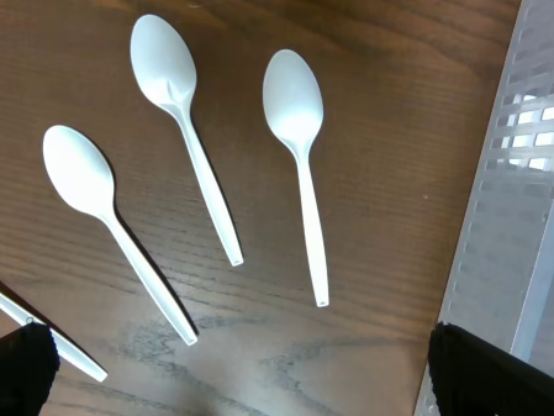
Report the depth value at pixel (283, 182). Roughly is fine. Write numbers in words.
Answer: twenty-seven centimetres
Distance of pixel (359, 35) from the lens? Roughly is fine. Write numbers in words.
Answer: twenty-six centimetres
From the camera, how far is pixel (210, 348)? Roughly is fine. Write numbers in words.
Answer: twenty-seven centimetres
Find the depth of pixel (178, 200). Roughly is fine. Write numbers in words.
Answer: twenty-six centimetres
How far off is pixel (309, 332) from whoever took this picture? Roughly is fine. Write numbers in words.
Answer: twenty-eight centimetres
From this vantage point, how far off is pixel (91, 80)? Roughly is fine. Write numbers in words.
Answer: twenty-four centimetres
Depth of pixel (376, 346) from the viewer? Roughly is fine. Write numbers in words.
Answer: twenty-nine centimetres
